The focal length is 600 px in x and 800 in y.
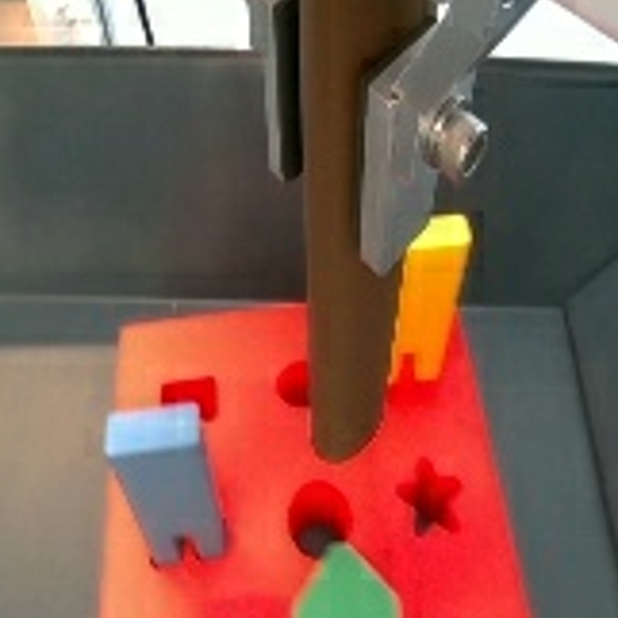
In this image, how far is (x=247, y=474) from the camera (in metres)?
0.358

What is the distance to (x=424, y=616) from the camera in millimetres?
322

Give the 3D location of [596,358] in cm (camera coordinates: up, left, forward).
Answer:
(-2.8, -21.2, 43.5)

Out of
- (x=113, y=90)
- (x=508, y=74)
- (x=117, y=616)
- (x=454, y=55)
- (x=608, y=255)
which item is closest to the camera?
(x=454, y=55)

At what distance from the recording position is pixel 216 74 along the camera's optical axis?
38.3cm

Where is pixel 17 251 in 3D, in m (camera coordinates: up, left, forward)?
(0.033, 0.221, 0.456)

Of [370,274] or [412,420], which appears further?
[412,420]

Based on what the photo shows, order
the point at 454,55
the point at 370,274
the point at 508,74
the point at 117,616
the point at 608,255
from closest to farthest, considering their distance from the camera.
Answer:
the point at 454,55 < the point at 370,274 < the point at 117,616 < the point at 508,74 < the point at 608,255

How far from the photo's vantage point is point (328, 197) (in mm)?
152

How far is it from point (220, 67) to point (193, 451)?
0.202 meters

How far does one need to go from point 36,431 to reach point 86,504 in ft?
0.197

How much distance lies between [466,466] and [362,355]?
19.0 centimetres

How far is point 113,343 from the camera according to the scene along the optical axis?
1.506 feet

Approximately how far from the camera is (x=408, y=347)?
366 millimetres

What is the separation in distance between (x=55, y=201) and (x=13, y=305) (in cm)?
8.8

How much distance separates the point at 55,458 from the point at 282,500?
172mm

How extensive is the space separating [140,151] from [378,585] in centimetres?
28.1

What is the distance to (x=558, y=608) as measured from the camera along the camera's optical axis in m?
0.372

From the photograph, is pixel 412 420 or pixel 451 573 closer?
pixel 451 573

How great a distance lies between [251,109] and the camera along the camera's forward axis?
1.295 ft

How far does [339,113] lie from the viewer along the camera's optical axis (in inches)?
5.25

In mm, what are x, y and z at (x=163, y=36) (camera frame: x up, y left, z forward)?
(156, 111, 456)

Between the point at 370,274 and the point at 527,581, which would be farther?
the point at 527,581
